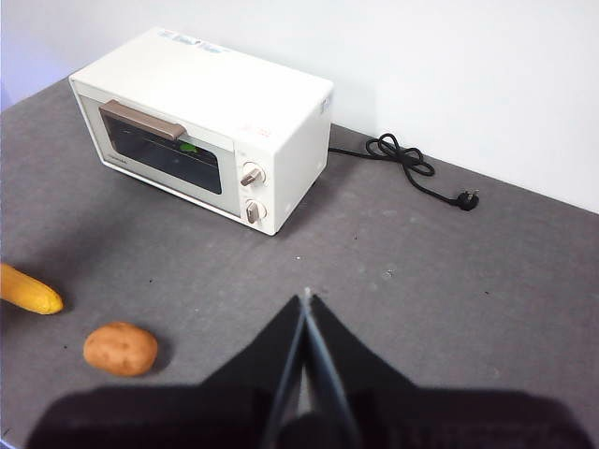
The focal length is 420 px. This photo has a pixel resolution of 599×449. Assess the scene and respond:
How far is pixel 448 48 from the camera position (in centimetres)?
73.1

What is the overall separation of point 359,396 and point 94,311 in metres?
0.633

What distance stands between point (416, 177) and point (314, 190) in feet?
0.711

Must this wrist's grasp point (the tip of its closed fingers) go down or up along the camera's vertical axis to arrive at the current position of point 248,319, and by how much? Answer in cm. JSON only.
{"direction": "down", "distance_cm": 11.5}

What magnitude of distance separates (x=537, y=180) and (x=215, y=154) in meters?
0.623

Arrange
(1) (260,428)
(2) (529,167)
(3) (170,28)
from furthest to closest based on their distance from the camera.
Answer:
1. (3) (170,28)
2. (2) (529,167)
3. (1) (260,428)

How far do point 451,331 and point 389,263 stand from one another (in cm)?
14.3

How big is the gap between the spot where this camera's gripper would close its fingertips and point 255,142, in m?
0.458

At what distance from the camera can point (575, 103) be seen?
0.704 metres

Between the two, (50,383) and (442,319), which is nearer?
(50,383)

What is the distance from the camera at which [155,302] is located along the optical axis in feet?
2.052

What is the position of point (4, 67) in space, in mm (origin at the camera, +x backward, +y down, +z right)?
(-1359, -503, -978)

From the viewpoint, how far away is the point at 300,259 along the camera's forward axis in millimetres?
697

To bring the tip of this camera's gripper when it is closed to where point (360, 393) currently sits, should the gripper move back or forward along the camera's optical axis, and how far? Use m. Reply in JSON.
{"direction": "back", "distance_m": 0.066}

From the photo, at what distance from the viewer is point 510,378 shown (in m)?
0.586

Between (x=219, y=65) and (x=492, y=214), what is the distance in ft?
1.832

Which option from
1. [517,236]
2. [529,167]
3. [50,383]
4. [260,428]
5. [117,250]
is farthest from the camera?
[529,167]

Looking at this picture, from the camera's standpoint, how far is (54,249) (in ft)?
2.212

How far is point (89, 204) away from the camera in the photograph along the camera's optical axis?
0.742 metres

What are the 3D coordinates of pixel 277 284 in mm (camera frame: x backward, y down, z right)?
(-661, 97, -46)

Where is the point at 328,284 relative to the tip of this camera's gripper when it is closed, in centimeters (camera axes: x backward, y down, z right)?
(-53.5, 7.2, 3.3)

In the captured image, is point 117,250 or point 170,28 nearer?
point 117,250

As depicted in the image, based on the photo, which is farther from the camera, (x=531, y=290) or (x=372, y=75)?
(x=372, y=75)

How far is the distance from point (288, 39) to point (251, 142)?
15.06 inches

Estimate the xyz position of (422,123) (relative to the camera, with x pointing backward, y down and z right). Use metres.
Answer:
(-0.855, -0.203, 0.233)

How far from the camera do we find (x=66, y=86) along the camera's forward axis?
3.183 ft

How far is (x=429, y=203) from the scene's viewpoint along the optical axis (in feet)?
2.651
